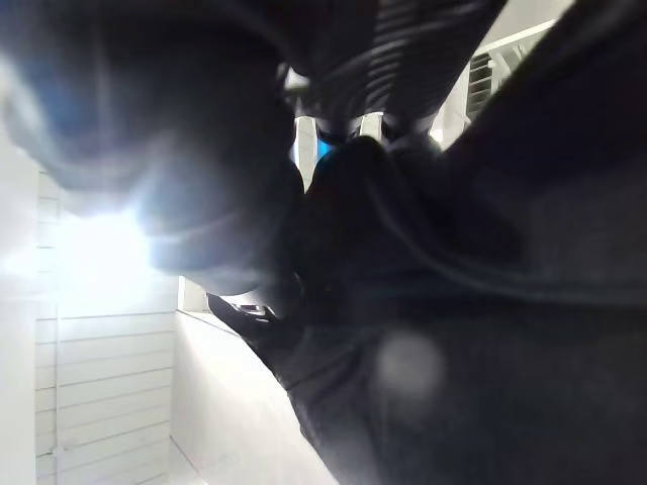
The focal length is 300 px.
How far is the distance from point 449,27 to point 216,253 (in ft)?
0.211

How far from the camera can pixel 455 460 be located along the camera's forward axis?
71 mm

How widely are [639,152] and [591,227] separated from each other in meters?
0.016

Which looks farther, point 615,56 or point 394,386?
point 394,386

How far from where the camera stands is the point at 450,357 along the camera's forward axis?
0.243 ft

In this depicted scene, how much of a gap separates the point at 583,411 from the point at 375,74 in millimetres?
82

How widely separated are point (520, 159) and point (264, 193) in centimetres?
5.7

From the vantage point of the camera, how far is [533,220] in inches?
2.69

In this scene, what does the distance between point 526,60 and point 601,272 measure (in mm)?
48

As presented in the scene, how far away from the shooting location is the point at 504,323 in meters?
0.071

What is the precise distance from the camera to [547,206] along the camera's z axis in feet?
0.219

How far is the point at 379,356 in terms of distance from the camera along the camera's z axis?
0.081 meters

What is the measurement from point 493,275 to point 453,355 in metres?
0.021

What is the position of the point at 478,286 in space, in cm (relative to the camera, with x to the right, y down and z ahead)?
(3.9, 0.8, 7.4)

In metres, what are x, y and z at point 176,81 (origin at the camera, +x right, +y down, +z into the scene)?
(-0.020, -0.025, 0.043)

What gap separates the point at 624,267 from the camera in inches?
2.44

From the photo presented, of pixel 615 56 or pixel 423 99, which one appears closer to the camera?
pixel 615 56

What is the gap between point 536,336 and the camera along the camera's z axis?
6.8 centimetres

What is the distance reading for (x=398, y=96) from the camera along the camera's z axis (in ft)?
0.244

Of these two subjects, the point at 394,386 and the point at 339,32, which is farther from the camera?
the point at 394,386

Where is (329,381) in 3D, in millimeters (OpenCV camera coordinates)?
(4, 36, 88)
